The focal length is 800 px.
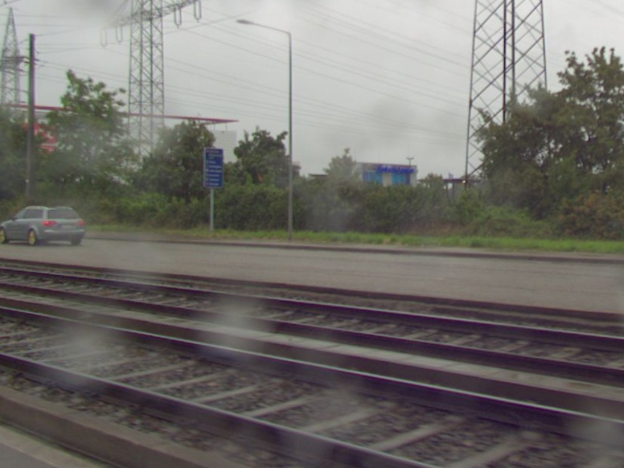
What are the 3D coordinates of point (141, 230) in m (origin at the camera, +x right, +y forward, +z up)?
(-8.97, 44.64, 0.22)

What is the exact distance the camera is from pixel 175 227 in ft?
138

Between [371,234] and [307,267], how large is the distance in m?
14.4

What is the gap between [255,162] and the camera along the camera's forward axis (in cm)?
5815

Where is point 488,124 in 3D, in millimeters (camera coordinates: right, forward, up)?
(8155, 36134, 4892)

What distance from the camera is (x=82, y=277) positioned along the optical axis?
1836cm

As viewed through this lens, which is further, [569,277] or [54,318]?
[569,277]

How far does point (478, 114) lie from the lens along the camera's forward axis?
35943 mm

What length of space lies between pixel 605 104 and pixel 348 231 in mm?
13696

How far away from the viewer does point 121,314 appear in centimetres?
1242

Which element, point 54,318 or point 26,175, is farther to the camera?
point 26,175

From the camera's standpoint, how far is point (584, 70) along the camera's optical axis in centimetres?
3574

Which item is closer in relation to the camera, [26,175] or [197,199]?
[197,199]

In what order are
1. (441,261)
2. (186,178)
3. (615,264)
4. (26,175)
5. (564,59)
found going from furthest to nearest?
1. (26,175)
2. (186,178)
3. (564,59)
4. (441,261)
5. (615,264)

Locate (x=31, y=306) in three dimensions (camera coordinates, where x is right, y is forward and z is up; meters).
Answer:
(-4.18, 12.98, -1.04)

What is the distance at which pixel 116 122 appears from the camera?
166 ft

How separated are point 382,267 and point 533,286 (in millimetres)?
6273

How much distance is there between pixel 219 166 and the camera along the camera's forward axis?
1532 inches

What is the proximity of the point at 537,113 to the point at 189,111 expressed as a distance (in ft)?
53.1

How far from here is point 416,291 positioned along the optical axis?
14.3 metres

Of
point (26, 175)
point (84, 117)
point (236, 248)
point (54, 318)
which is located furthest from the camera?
point (26, 175)

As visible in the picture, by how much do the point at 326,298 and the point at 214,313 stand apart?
1.75 m

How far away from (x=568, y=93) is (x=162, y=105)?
47067 mm
